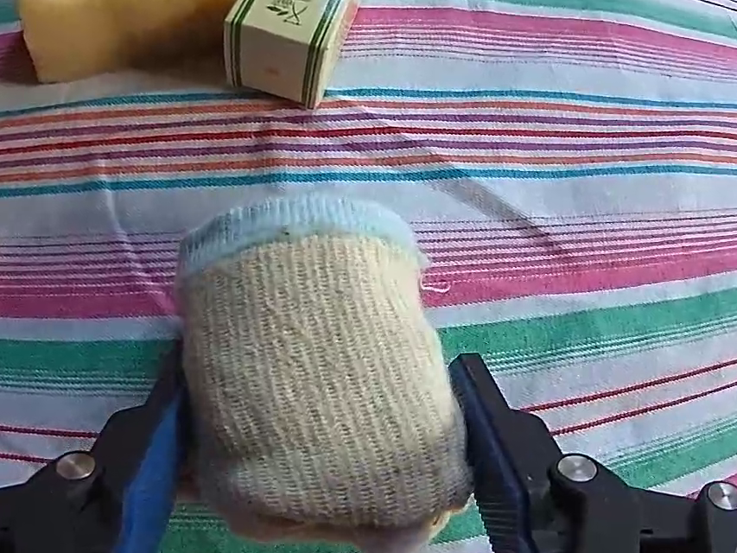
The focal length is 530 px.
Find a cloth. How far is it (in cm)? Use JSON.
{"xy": [328, 423], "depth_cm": 9.2}
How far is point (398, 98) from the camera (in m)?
0.167
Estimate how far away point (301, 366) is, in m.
0.097
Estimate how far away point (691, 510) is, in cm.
6.4
